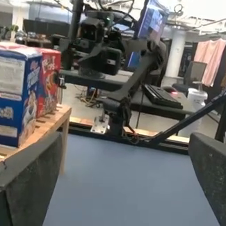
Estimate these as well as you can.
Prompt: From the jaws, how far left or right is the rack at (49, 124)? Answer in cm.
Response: Taken left-right from the claw, the rack at (49, 124) is located 10.9 cm to the left.

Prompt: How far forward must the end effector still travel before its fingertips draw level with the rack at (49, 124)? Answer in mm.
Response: Only counting the approach direction, the rack at (49, 124) is forward of the fingertip plane by 259 mm.

